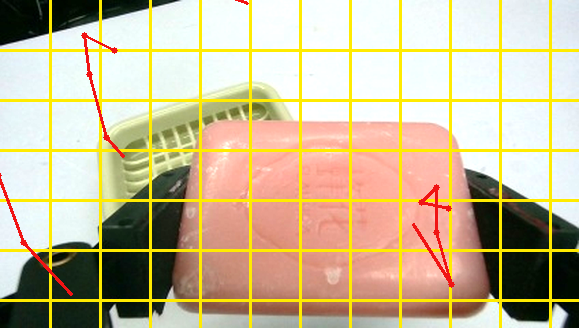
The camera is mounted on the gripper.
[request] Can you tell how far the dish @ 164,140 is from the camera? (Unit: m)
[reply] 0.205
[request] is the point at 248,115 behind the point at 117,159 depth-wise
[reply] Yes
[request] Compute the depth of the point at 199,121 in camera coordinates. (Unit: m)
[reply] 0.209
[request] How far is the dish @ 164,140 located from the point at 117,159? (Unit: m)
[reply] 0.032
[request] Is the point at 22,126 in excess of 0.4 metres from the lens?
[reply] No
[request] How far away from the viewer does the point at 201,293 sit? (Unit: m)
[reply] 0.067
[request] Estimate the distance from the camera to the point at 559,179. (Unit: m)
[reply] 0.201
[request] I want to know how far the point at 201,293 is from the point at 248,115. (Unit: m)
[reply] 0.167
